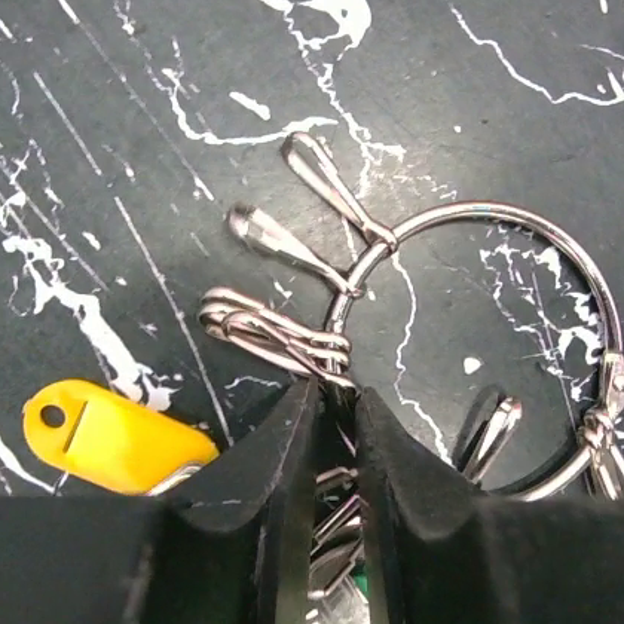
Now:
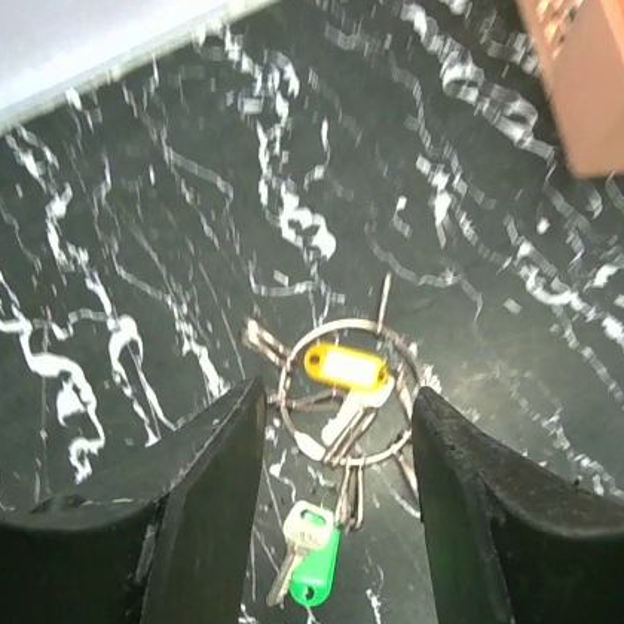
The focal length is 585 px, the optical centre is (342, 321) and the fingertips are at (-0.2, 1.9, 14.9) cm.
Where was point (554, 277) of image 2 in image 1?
out of view
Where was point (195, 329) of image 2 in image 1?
[55, 246]
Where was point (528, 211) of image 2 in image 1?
out of view
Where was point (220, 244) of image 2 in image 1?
[81, 14]
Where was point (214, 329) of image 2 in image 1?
[105, 241]
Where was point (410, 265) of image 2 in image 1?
[535, 68]
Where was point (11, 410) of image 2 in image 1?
out of view
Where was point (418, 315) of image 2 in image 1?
[560, 175]
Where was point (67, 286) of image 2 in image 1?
out of view
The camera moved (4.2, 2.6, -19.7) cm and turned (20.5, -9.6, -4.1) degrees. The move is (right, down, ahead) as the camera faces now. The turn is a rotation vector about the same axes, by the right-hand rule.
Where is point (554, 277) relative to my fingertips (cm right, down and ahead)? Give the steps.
Same point in image 1: out of view, so can't triangulate
Depth by eye ~ 35.6 cm
Right of the camera = (x - centre x) * depth / focal length = (554 - 342) * 35.6 / 585 = 12.9 cm
Down from the camera = (y - centre y) * depth / focal length = (277 - 321) * 35.6 / 585 = -2.7 cm
From the fingertips = (right, down, depth) - fingertips = (12.9, -2.7, 35.6) - (-0.2, 1.9, 14.9) = (13.1, -4.6, 20.7) cm
Between the fingers? no
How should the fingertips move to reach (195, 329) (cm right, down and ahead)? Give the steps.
Same point in image 1: (55, 246)
Lens distortion: small
Corrected for the turn = (55, 246) rotated by (-20.5, 9.6, 4.1) degrees = (165, 440)
Shift in y = 440 - 329 = 111 px
Pixels from centre = 440 - 321 = 119 px
Depth = (focal length * move down - pixels from centre * move ahead) / shift = (585 * 2.6 - 119 * (-19.7)) / 111 = (1521 - (-2344.3)) / 111 = 3865.3 / 111 = 34.8 cm
Right of the camera = (x - centre x) * depth / focal length = (195 - 342) * 34.8 / 585 = -8.7 cm
Down from the camera = (y - centre y) * depth / focal length = (329 - 321) * 34.8 / 585 = 0.5 cm
From the fingertips = (right, down, depth) - fingertips = (-8.7, 0.5, 34.8) - (-0.2, 1.9, 14.9) = (-8.5, -1.4, 19.9) cm
Between the fingers? no
